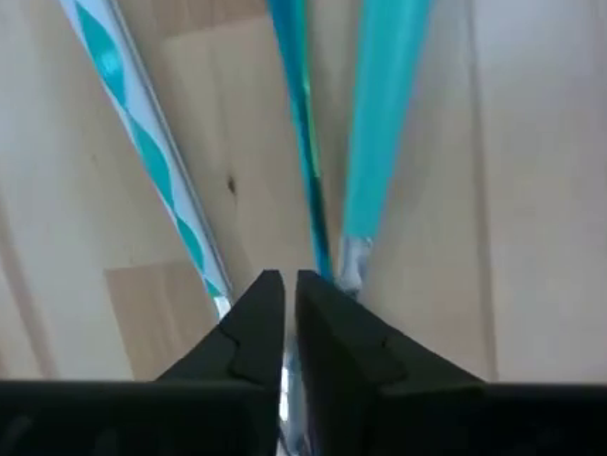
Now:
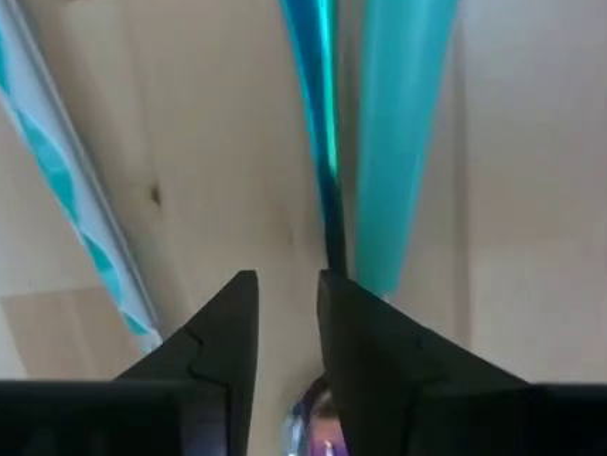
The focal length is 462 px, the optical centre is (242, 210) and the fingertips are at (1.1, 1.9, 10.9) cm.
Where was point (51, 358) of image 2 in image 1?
[143, 322]
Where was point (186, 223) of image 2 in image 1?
[254, 206]
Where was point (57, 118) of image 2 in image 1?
[159, 125]
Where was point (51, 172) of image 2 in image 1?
[156, 166]
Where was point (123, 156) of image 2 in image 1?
[209, 155]
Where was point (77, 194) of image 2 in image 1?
[173, 183]
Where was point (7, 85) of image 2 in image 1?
[124, 102]
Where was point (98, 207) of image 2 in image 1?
[187, 192]
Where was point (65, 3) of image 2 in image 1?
[166, 39]
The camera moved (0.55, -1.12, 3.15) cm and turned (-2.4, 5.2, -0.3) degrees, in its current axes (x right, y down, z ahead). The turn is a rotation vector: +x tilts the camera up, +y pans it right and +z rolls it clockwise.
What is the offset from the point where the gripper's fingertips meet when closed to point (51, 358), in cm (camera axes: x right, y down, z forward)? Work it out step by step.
Match in image 1: (143, 322)
Lens distortion: small
Without the rotation = (143, 322) rotated by (2.4, -5.2, 0.3) degrees = (99, 303)
Shift in y = 303 − 358 = -55 px
Pixels from centre = 303 − 210 = 93 px
Depth = (focal length × move down − pixels from centre × move ahead) / shift = (462 × (-1.12) − 93 × 3.15) / (-55) = (-517.44 − 292.95) / (-55) = -810.39 / (-55) = 14.7 cm
Right of the camera = (x − centre x) × depth / focal length = (51 − 242) × 14.7 / 462 = -6.1 cm
Down from the camera = (y − centre y) × depth / focal length = (358 − 210) × 14.7 / 462 = 4.7 cm
From the fingertips = (right, down, depth) − fingertips = (-6.1, 4.7, 14.7) − (1.1, 1.9, 10.9) = (-7.2, 2.8, 3.8) cm
Is that point where the fingertips would close? no
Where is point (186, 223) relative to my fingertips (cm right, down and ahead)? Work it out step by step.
Match in image 1: (254, 206)
Lens distortion: small
Without the rotation = (254, 206) rotated by (2.4, -5.2, 0.3) degrees = (212, 187)
Shift in y = 187 − 223 = -36 px
Pixels from centre = 187 − 210 = -23 px
Depth = (focal length × move down − pixels from centre × move ahead) / shift = (462 × (-1.12) − (-23) × 3.15) / (-36) = (-517.44 − (-72.45)) / (-36) = -444.99 / (-36) = 12.4 cm
Right of the camera = (x − centre x) × depth / focal length = (186 − 242) × 12.4 / 462 = -1.5 cm
Down from the camera = (y − centre y) × depth / focal length = (223 − 210) × 12.4 / 462 = 0.3 cm
From the fingertips = (right, down, depth) − fingertips = (-1.5, 0.3, 12.4) − (1.1, 1.9, 10.9) = (-2.6, -1.6, 1.5) cm
Is that point where the fingertips would close? no
